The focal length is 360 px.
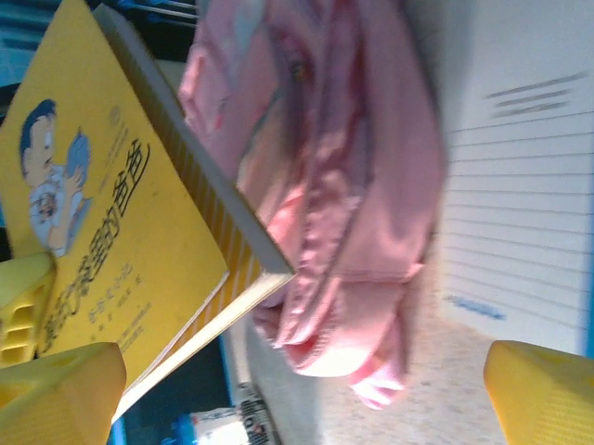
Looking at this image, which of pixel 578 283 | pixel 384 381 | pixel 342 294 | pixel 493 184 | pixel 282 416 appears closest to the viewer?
pixel 578 283

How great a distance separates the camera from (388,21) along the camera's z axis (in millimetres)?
190

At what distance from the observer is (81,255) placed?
0.571ft

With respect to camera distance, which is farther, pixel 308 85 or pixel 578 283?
pixel 308 85

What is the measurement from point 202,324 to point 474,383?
16.1cm

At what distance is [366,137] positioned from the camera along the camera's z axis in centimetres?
19.2

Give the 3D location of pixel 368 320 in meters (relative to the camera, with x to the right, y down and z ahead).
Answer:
(0.042, 0.057, 0.220)

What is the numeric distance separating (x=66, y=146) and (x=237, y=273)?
0.446 feet

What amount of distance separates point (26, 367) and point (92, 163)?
122 mm

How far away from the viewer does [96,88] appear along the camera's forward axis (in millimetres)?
175

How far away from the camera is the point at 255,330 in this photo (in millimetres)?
538

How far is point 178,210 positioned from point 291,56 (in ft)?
0.481

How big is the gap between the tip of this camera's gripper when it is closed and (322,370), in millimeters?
172

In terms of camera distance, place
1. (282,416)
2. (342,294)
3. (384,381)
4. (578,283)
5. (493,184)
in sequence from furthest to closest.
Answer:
(282,416) → (384,381) → (342,294) → (493,184) → (578,283)

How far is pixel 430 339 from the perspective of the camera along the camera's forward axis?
22.8 centimetres

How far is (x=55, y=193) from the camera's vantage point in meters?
0.193

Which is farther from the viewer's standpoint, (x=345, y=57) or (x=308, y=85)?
(x=308, y=85)

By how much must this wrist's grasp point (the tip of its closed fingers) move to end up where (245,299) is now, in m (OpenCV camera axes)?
(-0.019, -0.010, 0.028)

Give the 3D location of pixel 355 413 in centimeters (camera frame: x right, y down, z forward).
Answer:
(4.9, 16.3, 31.5)

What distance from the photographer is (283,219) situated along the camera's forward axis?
0.247 meters

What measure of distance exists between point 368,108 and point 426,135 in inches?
1.40

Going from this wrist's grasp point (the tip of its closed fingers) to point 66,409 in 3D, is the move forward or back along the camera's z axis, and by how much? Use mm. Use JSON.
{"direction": "back", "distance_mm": 20}

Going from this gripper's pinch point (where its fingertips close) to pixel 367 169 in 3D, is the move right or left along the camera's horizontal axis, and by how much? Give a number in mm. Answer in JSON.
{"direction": "right", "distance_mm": 35}

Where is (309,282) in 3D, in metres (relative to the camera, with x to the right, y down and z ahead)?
(0.007, 0.034, 0.223)

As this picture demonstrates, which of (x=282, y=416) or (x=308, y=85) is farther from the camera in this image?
(x=282, y=416)

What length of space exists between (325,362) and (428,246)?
0.336 ft

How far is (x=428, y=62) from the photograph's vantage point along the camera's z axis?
8.20 inches
